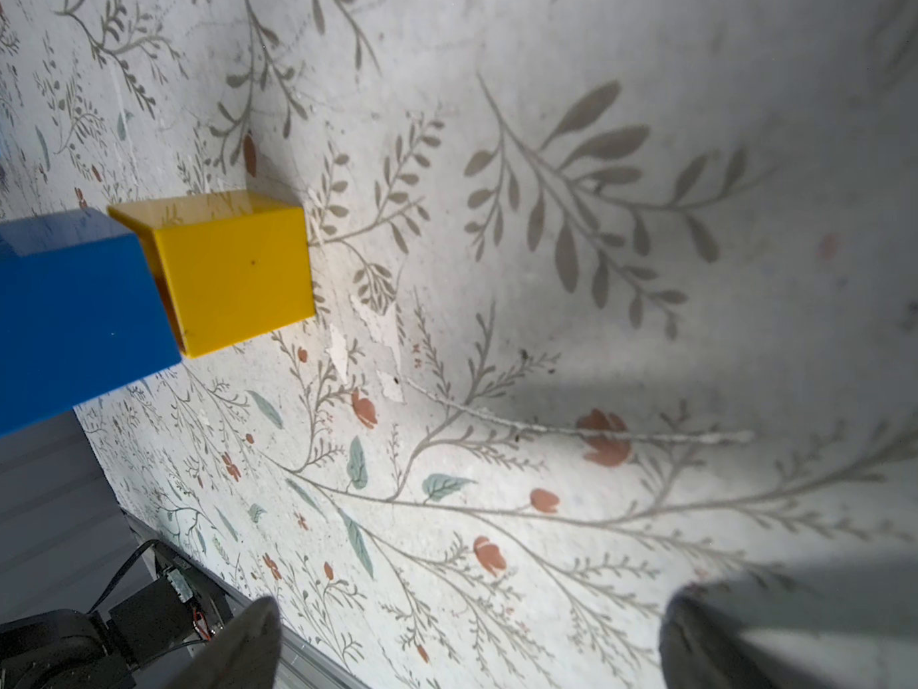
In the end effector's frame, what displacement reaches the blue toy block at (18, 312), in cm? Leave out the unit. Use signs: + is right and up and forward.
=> -9.2, 5.7, 2.1
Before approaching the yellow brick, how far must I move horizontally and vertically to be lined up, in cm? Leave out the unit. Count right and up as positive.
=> -6.5, 6.2
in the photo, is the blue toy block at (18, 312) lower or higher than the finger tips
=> higher
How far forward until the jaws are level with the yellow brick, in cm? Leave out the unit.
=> 5.3
